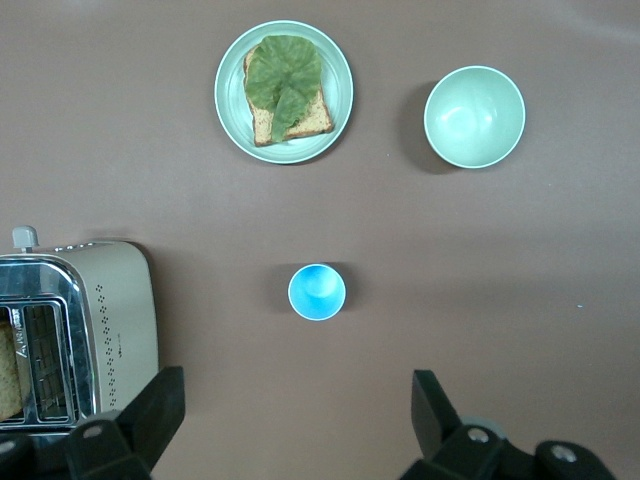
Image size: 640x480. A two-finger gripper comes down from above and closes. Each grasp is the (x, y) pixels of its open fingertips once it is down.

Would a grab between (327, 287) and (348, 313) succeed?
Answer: Yes

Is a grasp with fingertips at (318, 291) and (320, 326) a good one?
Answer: Yes

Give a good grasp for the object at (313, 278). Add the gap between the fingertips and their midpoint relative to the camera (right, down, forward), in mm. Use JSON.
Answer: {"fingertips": [[285, 296], [345, 303]], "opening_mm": 90, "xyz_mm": [-11, 83, 574]}

